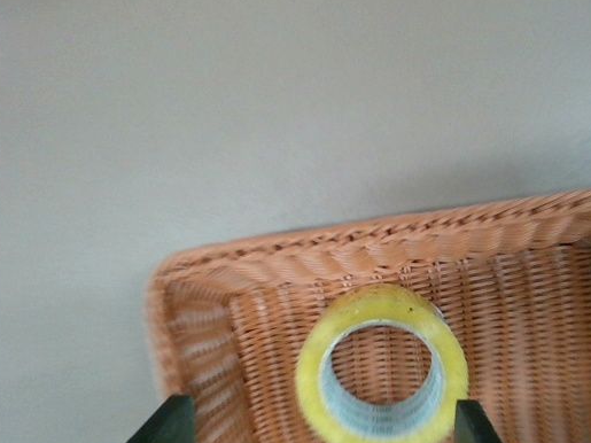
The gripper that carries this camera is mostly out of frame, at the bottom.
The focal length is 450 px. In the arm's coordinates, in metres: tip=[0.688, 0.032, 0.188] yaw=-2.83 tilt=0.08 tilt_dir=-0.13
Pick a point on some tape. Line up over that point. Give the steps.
Tape: at (374, 437)
Spot straight below the gripper: (358, 325)
Gap right in the image ≈ 0.013 m
Gap up in the image ≈ -0.066 m
Image right, in the arm's axes = (cos(yaw), sin(yaw)) = (cos(-2.83), sin(-2.83)) = (-0.952, -0.307)
Image up, in the arm's axes = (-sin(yaw), cos(yaw)) = (0.307, -0.952)
Move = gap right * image right + gap up * image up = 0.013 * (-0.952, -0.307) + (-0.066) * (0.307, -0.952) = (-0.033, 0.059) m
New position = tip + move = (0.688, 0.032) + (-0.033, 0.059) = (0.655, 0.091) m
Distance to move = sqrt((-0.033)^2 + 0.059^2) = 0.068 m
Lined up before moving (within 0.02 m)? 0.068 >= 0.02, so no
